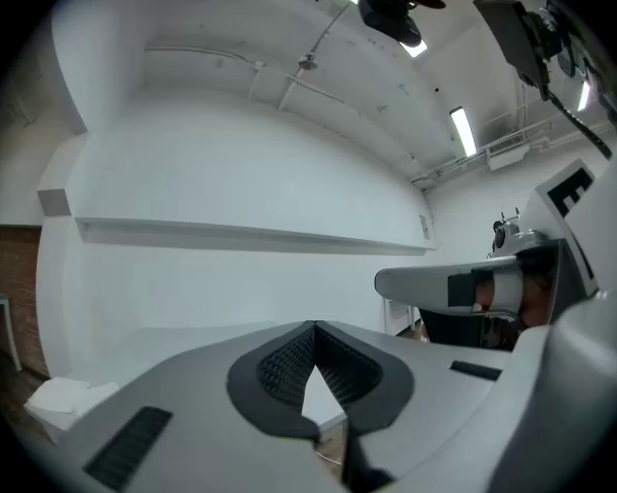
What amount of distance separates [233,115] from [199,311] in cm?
178.2

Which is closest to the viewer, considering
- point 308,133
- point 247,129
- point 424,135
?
point 247,129

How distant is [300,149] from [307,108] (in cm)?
67.7

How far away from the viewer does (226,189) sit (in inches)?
40.98

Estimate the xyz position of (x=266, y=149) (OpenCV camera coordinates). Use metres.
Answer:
(-0.394, -0.906, 1.277)

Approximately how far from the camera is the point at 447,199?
105.37 inches

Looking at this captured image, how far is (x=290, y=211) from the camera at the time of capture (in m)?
1.272

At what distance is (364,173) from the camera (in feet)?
6.429

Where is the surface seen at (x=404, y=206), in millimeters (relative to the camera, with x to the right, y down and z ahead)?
(1653, -692, 2350)

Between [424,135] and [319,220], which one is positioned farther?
[424,135]

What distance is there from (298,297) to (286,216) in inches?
27.92

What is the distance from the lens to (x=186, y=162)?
0.910 metres

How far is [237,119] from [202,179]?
30.95 inches

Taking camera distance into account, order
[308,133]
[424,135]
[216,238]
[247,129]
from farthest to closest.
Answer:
[424,135], [308,133], [247,129], [216,238]

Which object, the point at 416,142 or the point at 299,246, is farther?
the point at 416,142

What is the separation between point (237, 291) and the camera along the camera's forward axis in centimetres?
108.4

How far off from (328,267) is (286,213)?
26.91 inches

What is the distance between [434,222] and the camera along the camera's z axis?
2.969 metres

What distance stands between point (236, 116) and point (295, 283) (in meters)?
1.734

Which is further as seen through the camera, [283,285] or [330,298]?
[330,298]

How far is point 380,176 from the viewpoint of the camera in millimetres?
2180

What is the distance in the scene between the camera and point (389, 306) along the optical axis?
1838mm

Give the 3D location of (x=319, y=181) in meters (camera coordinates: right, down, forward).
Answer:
(0.113, -0.674, 1.508)
